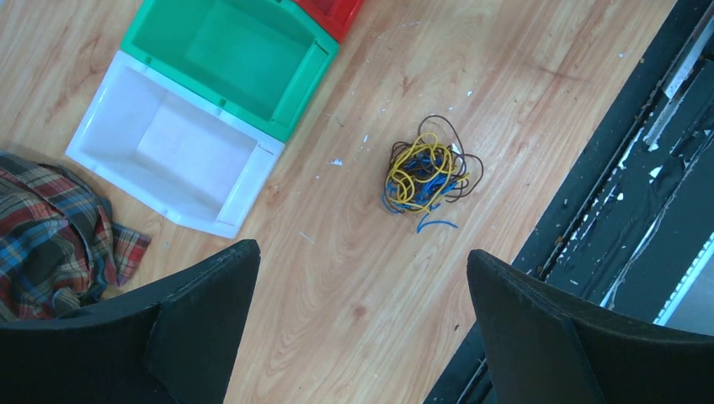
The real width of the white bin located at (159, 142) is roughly 12 centimeters.
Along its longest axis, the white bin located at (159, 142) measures 19 centimeters.
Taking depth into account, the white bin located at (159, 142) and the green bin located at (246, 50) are 15 centimeters apart.
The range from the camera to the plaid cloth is 41 centimeters.
